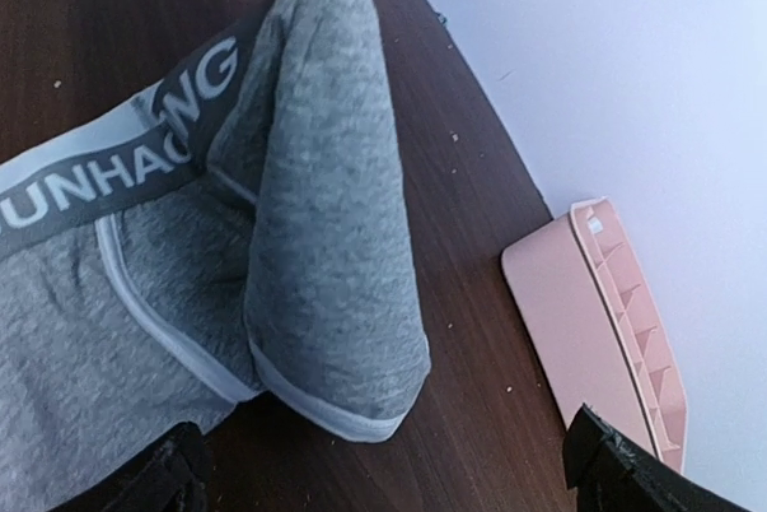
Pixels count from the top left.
does the gripper need to shift left to line up with the grey cloth at column 258, row 278
Return a boolean. True
Determine if the end effector, advanced 9.6 cm along its pointing direction, would still be short of the grey cloth at column 258, row 278. Return a boolean. False
